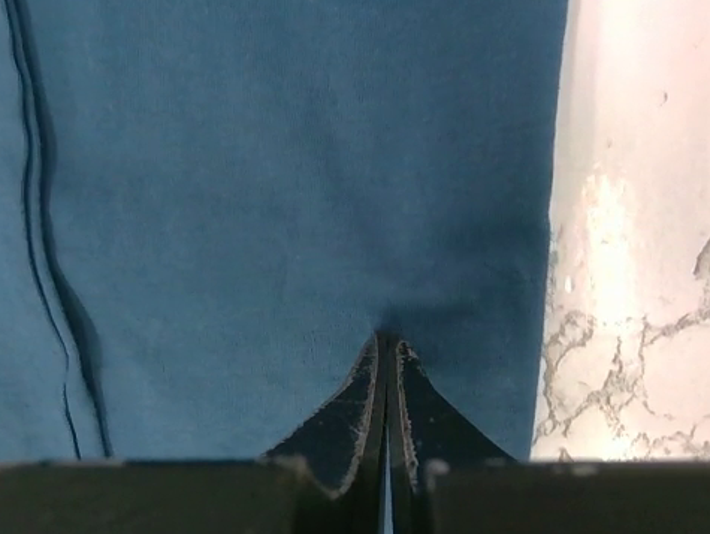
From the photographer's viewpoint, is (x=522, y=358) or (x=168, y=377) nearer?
(x=522, y=358)

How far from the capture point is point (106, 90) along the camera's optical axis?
0.502 ft

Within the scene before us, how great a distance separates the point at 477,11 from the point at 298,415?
111mm

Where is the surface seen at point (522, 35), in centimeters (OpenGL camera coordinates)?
(3.7, 5.1, -12.7)

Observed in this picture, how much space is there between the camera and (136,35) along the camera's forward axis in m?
0.15

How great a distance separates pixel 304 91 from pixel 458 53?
3.7cm

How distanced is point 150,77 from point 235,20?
0.03 meters

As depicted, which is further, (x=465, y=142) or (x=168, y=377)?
(x=168, y=377)

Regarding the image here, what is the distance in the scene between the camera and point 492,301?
142 millimetres

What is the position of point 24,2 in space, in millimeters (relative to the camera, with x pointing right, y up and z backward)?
(-83, 67, -153)

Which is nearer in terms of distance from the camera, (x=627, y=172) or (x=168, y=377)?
(x=627, y=172)

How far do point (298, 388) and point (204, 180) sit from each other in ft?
0.20

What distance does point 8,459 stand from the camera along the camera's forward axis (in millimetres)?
192

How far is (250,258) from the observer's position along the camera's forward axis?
0.15 meters

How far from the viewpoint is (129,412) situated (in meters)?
0.17

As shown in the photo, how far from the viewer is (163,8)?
144 millimetres

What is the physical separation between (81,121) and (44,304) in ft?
0.18

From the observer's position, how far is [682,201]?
0.13 meters

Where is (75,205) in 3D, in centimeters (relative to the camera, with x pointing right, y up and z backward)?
(-7.5, 1.6, -16.2)

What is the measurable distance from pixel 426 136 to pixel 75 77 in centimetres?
9.2

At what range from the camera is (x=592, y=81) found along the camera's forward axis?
0.417 ft
